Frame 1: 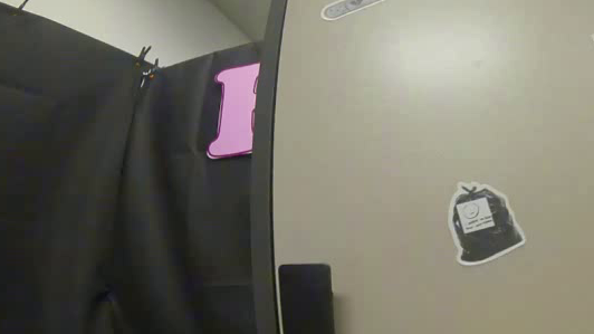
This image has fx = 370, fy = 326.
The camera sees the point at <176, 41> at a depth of 221.8 centimeters.
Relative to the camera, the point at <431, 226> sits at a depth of 18.0 centimeters.
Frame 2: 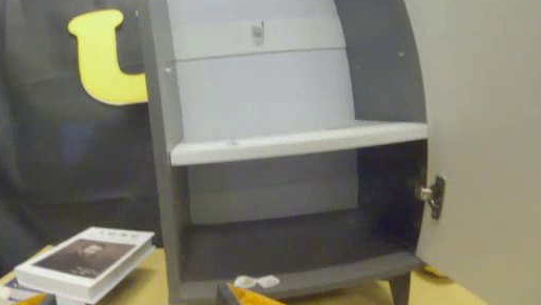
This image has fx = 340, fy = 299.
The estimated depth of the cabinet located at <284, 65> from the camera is 71.1 centimeters.
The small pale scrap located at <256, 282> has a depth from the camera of 44.7 centimeters.
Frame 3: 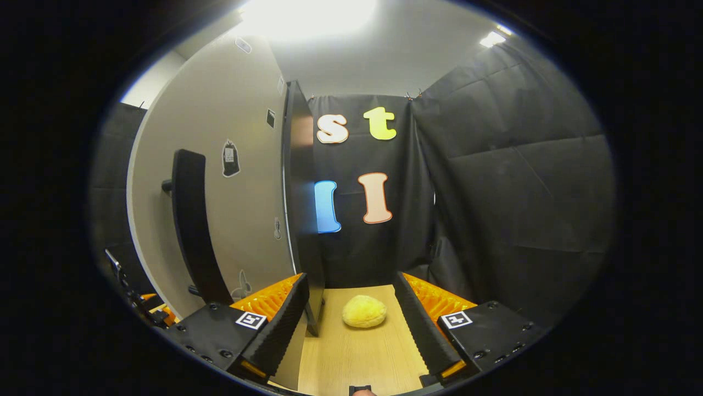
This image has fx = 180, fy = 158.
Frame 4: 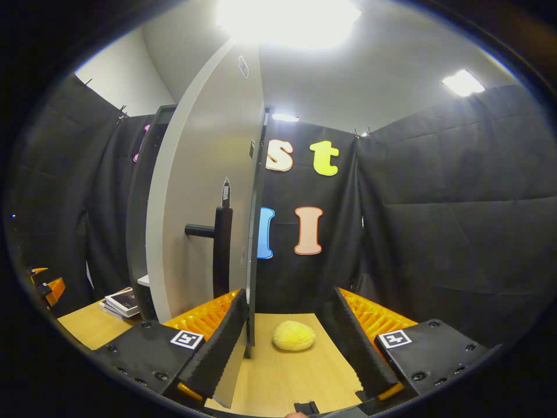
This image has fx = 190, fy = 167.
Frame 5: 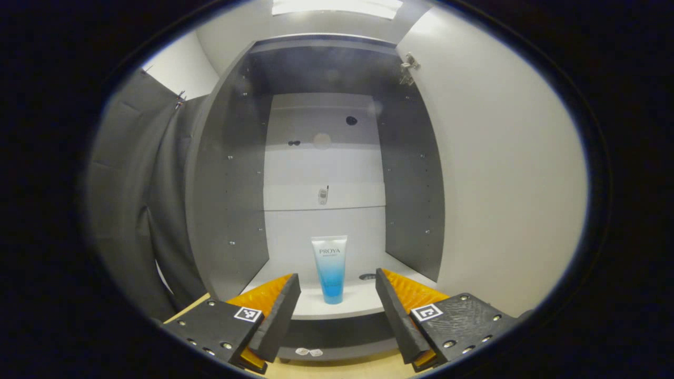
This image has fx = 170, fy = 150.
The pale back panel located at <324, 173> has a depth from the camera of 51.5 centimeters.
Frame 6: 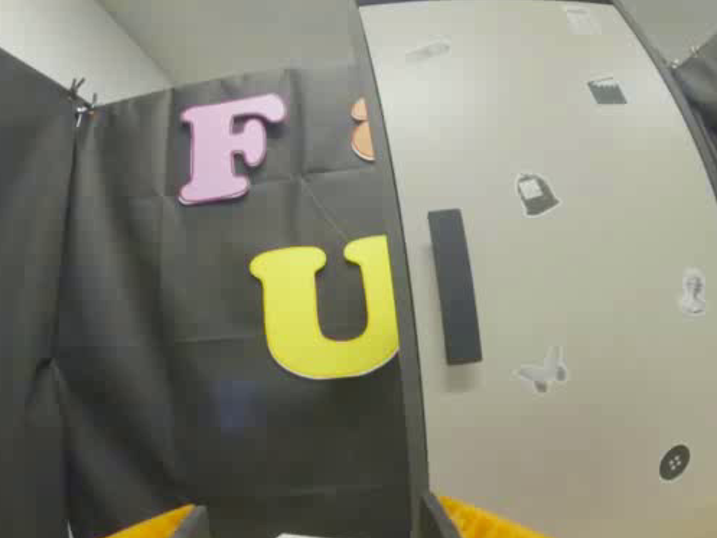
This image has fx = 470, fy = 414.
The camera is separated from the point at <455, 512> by 12.6 centimeters.
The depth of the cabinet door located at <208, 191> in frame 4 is 17.1 centimeters.
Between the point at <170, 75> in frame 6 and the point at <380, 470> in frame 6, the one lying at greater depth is the point at <170, 75> in frame 6.
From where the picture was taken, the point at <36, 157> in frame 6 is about 100.3 centimeters away.
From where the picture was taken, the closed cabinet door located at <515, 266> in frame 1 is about 15.5 centimeters away.
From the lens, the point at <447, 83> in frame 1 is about 19.9 centimeters away.
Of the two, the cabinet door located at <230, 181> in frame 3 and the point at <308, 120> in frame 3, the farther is the point at <308, 120> in frame 3.
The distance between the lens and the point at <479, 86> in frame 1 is 19.0 centimeters.
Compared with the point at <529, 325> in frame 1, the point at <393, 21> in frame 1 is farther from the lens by 8.7 centimeters.
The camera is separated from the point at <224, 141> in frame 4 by 19.9 centimeters.
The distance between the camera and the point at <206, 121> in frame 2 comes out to 69.5 centimeters.
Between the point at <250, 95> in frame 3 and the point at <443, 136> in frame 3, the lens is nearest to the point at <250, 95> in frame 3.
